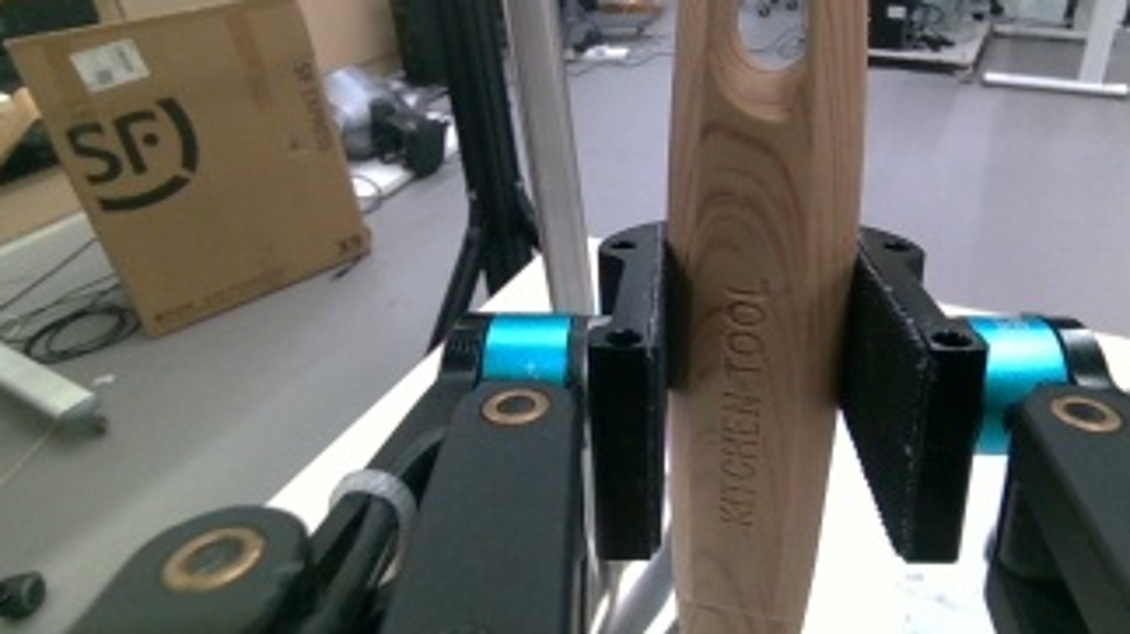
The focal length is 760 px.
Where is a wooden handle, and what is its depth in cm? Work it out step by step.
Pixel: (767, 124)
Edges: (670, 241), (855, 252)
Size in the image = √((855 − 670)² + (252 − 241)²) = 185 px
Actual size ≈ 2.3 cm
Depth = focal length × actual size / size in the image = 760 × 2.3 / 185 = 9.4 cm
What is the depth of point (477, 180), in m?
1.399
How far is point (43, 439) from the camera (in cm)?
140.8
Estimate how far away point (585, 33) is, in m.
3.479
